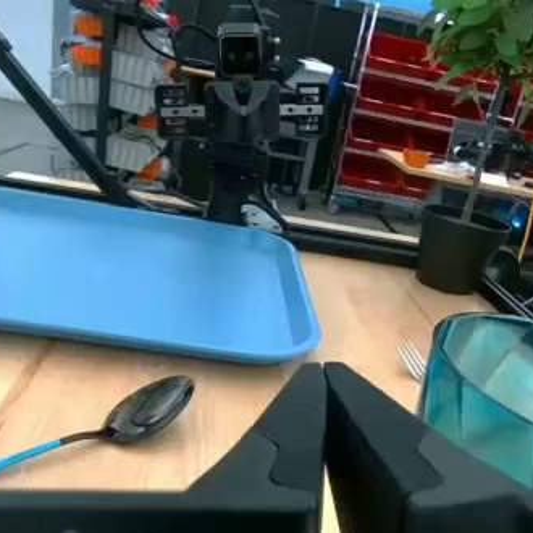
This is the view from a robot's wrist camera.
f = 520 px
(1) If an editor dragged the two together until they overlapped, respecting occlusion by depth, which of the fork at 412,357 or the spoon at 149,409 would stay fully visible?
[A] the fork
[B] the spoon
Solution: B
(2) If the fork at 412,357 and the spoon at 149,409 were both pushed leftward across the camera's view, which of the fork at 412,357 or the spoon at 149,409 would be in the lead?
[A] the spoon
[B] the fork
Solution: A
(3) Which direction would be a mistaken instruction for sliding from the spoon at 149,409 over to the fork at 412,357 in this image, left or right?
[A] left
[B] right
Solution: A
